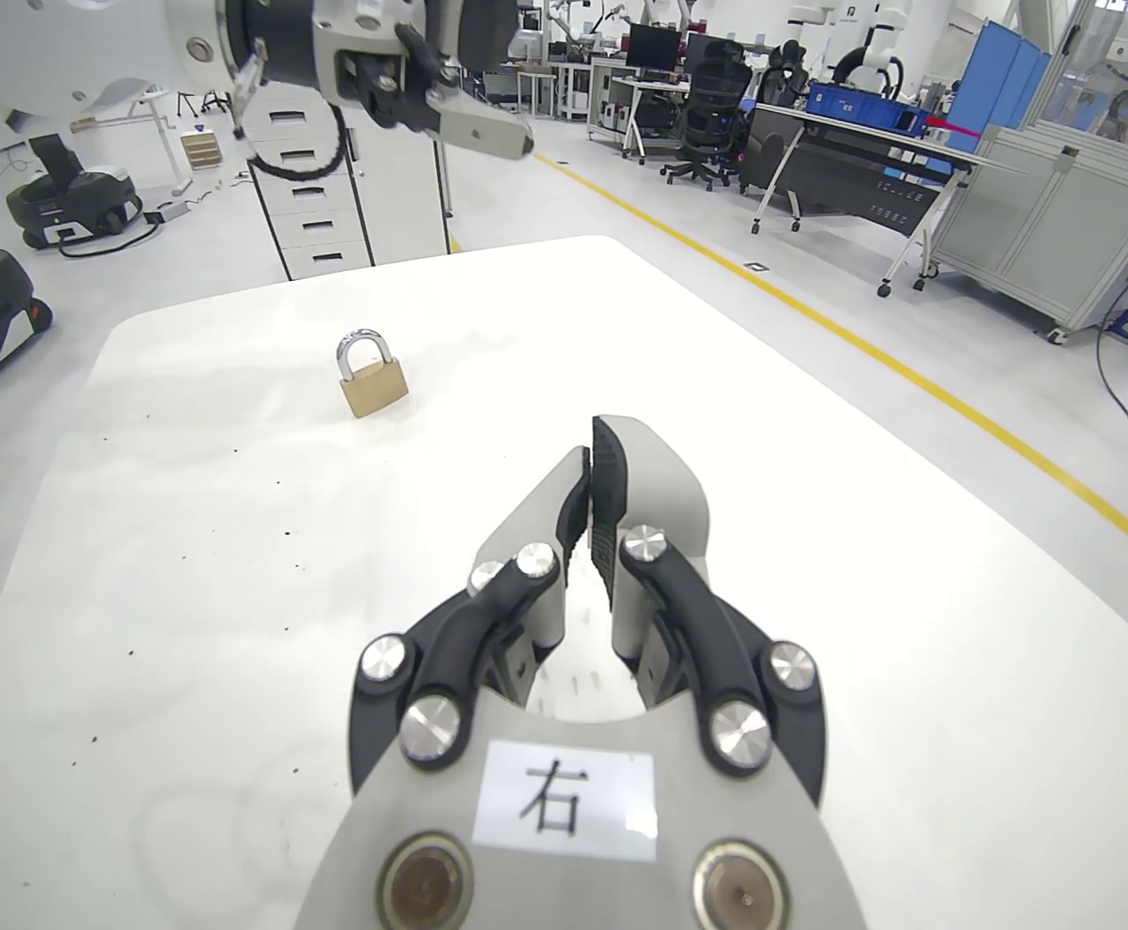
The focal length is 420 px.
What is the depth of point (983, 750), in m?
0.169
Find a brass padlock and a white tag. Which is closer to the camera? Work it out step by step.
Brass padlock: pixel (377, 386), depth ≈ 32.1 cm
White tag: pixel (546, 799), depth ≈ 5.0 cm
Comparison: 5.0 < 32.1
Closer to the camera: white tag
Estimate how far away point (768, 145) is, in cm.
326.7
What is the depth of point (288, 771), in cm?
16.6
